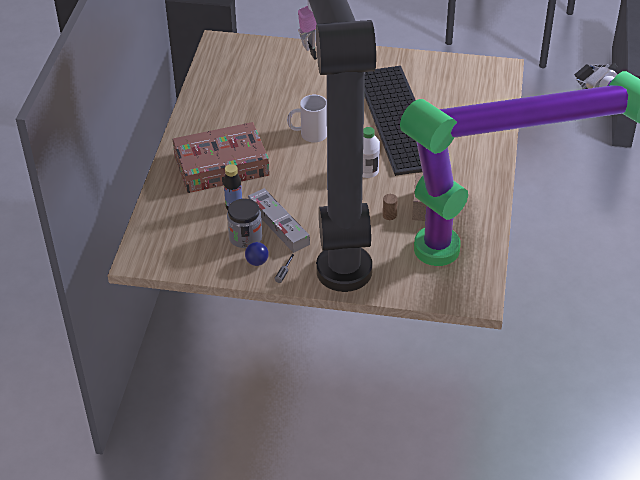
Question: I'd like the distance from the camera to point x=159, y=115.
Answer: 3.67 metres.

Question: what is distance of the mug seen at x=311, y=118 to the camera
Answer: Somewhere near 3.20 metres.

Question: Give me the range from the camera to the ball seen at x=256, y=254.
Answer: The ball seen at x=256, y=254 sits about 2.90 metres away.

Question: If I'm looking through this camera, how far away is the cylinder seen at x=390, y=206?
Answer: Approximately 3.02 metres.

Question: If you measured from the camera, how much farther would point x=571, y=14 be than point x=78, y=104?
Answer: Approximately 2.01 metres.

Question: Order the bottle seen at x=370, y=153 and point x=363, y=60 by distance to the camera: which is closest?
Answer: Point x=363, y=60 is nearer.

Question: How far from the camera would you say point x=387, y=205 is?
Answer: Approximately 3.02 metres.

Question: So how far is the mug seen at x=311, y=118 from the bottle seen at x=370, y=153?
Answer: Close to 0.21 metres.

